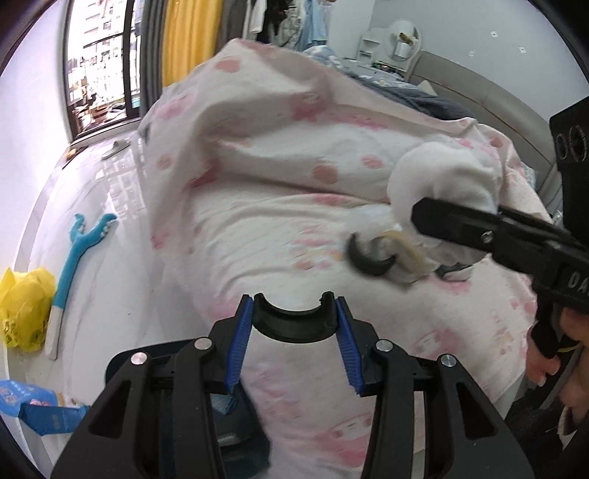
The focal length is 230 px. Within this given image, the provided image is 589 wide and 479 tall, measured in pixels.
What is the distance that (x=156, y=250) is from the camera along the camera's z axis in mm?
289

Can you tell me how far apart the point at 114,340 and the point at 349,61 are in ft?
8.93

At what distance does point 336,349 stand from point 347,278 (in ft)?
0.21

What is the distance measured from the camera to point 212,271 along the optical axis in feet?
0.73

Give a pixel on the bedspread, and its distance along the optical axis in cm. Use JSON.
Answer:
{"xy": [280, 206], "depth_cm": 23.9}

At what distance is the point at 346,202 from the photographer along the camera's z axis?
268 millimetres

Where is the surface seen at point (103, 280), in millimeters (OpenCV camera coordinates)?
(-642, 122, 563)

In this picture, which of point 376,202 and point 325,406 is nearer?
point 325,406

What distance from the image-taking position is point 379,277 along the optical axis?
0.20m

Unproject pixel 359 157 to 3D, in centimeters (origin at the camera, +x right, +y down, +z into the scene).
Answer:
(8.1, -10.5, 25.4)

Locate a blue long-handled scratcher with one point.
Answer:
[74,258]

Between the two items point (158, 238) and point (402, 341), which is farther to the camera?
point (158, 238)

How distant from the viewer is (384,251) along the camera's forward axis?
19.5 centimetres

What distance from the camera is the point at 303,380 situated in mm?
143

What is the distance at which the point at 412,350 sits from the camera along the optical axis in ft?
0.49

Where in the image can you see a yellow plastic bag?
(26, 306)

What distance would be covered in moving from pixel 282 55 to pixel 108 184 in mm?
1176

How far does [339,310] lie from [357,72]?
96.05 inches

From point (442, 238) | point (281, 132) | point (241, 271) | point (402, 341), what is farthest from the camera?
point (281, 132)

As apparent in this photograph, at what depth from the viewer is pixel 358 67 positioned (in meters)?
1.67
